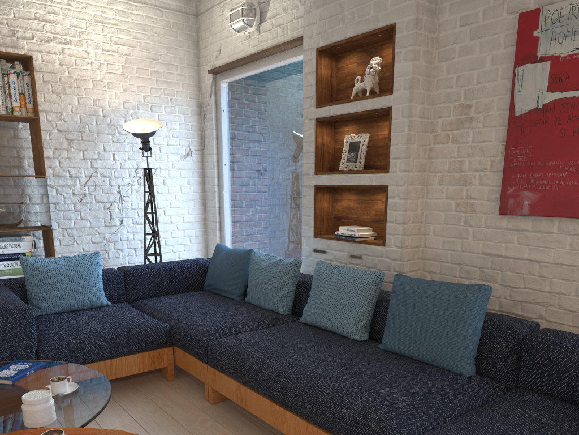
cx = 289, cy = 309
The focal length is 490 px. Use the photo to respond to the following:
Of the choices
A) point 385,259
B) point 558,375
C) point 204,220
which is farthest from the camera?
point 204,220

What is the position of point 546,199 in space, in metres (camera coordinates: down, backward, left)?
(-0.53, -2.40, -1.25)

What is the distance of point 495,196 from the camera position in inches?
104

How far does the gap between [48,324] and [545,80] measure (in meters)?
3.05

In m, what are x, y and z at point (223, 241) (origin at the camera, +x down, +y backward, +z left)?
(-0.69, -5.02, 0.67)

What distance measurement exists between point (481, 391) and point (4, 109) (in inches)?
149

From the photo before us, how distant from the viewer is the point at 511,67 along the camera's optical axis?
247 centimetres

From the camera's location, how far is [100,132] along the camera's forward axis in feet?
14.4

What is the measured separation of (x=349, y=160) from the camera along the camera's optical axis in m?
3.29

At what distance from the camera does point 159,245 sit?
4.47 metres

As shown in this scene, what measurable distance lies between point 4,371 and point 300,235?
8.23 ft

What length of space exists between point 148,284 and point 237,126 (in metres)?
1.81

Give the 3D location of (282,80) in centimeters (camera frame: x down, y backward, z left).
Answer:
(-186, -401, 5)

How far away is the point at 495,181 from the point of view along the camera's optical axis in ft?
8.61

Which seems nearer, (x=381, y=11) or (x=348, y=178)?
(x=381, y=11)

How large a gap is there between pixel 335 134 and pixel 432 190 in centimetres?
94

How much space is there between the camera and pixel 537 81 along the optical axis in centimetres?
235

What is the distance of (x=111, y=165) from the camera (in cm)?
449

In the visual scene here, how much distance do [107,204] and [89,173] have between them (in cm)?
31

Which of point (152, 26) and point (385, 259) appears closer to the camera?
point (385, 259)

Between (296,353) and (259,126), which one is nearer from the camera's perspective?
(296,353)

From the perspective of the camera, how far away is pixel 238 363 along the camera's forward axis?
2.59m

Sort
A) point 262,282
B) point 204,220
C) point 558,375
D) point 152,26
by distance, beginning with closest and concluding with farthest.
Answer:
point 558,375 < point 262,282 < point 152,26 < point 204,220
